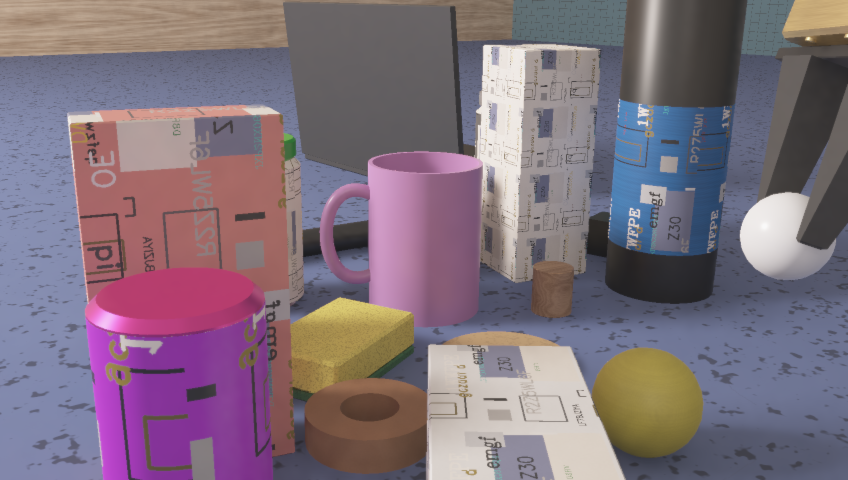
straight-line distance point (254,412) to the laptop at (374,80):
0.756 meters
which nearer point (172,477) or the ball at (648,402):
point (172,477)
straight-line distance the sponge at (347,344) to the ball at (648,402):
0.182 meters
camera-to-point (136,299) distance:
0.306 meters
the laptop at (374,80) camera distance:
1.024 meters
